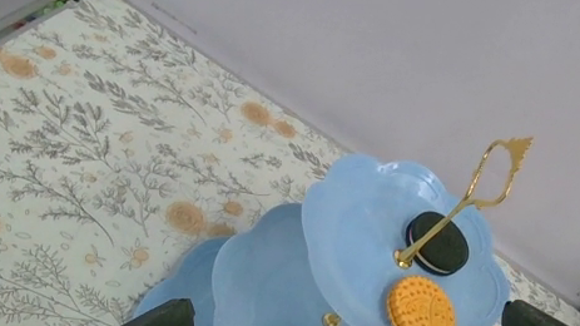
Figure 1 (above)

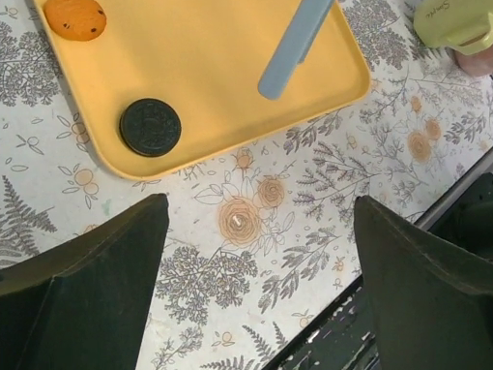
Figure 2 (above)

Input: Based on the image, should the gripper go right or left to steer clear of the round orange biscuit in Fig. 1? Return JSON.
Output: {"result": "left"}
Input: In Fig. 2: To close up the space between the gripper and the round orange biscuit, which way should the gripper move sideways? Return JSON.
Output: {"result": "left"}
